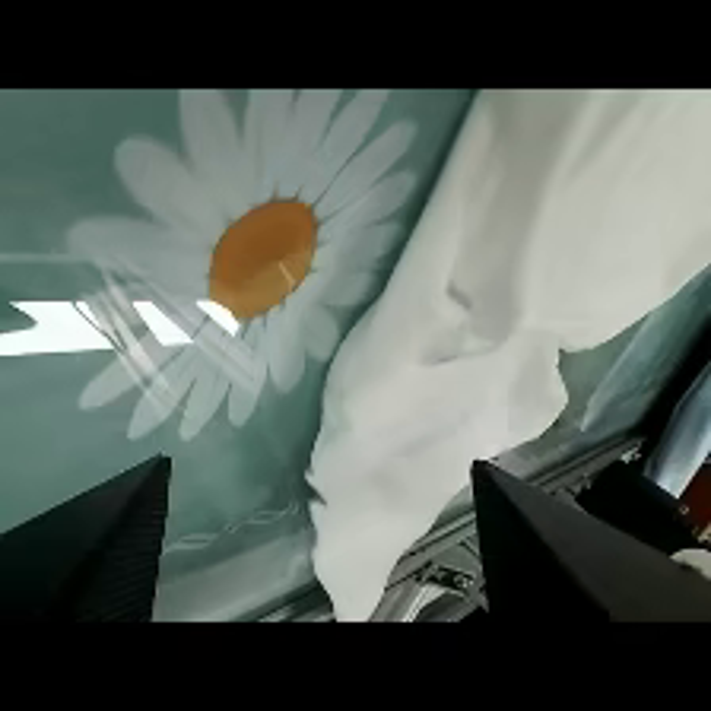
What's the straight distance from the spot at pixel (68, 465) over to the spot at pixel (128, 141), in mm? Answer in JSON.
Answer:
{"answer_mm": 88}
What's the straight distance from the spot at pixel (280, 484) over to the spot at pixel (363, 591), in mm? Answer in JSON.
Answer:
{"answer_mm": 109}
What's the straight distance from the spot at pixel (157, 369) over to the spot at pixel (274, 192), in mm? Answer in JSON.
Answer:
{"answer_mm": 57}
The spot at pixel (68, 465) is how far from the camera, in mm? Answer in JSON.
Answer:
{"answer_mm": 202}
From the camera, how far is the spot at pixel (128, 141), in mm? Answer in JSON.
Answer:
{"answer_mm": 161}
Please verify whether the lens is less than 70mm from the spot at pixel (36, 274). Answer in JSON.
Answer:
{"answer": false}
